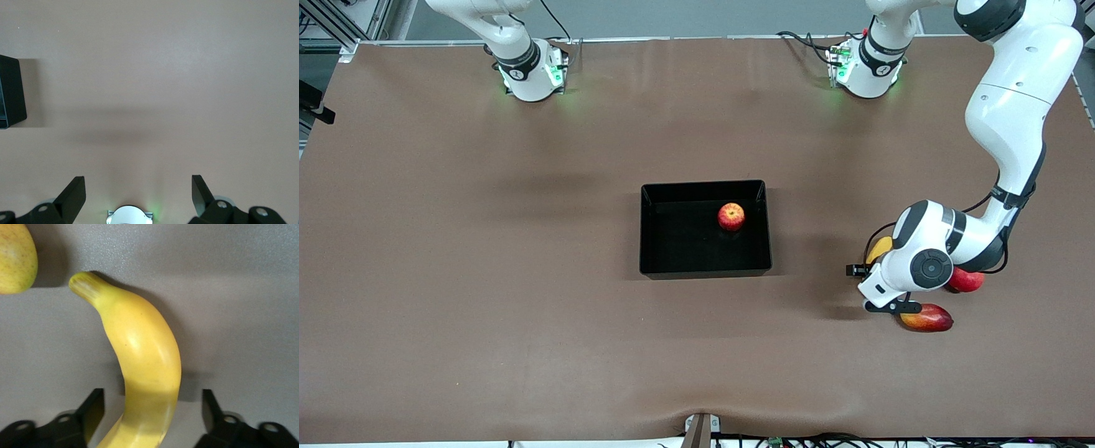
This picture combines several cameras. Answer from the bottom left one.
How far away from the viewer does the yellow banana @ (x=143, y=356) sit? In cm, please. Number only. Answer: 11.6
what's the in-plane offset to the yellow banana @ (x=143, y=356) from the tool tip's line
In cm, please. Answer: 0.2 left, 4.9 up
